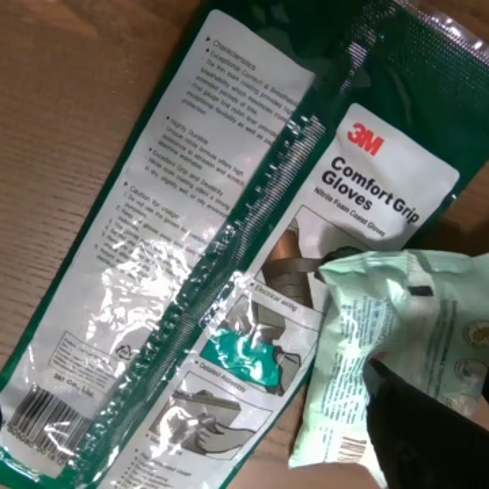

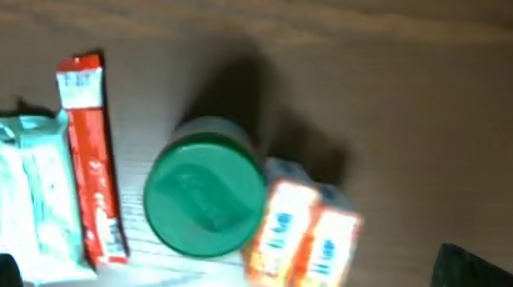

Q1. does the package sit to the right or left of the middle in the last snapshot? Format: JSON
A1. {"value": "left"}

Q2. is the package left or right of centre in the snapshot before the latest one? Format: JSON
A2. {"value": "right"}

